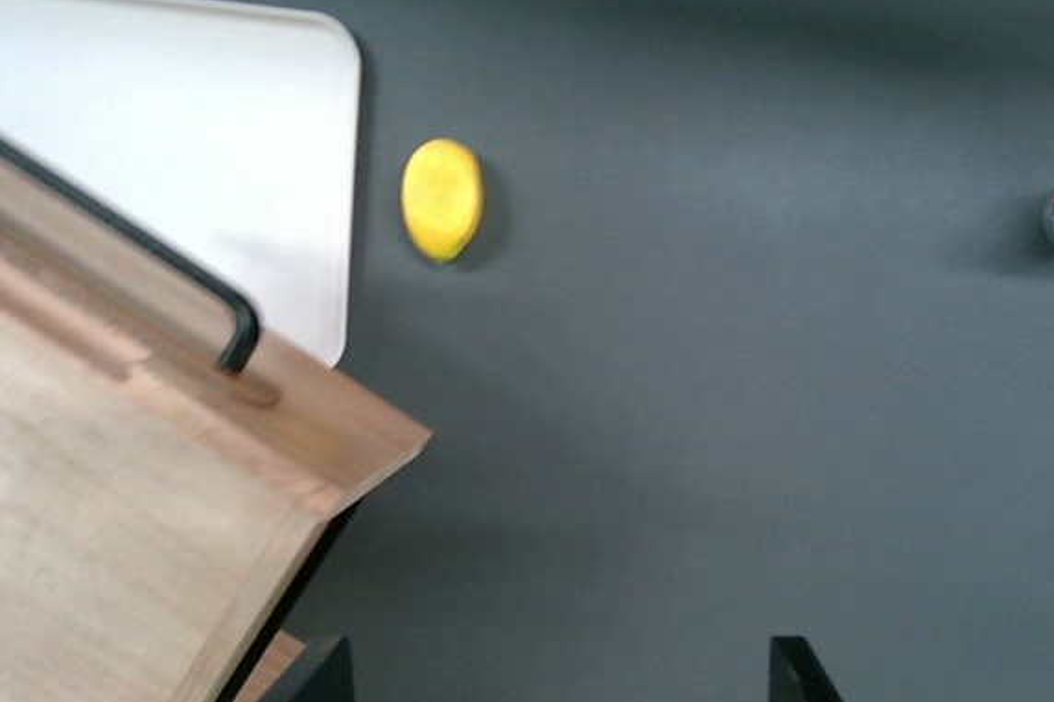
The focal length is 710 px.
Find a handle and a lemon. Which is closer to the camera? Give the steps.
Handle: at (247, 330), depth ≈ 30.3 cm
Lemon: at (439, 183), depth ≈ 50.3 cm
Comparison: 30.3 < 50.3
Closer: handle
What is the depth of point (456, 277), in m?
0.552
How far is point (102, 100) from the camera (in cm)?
52.7
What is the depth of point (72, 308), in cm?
27.6
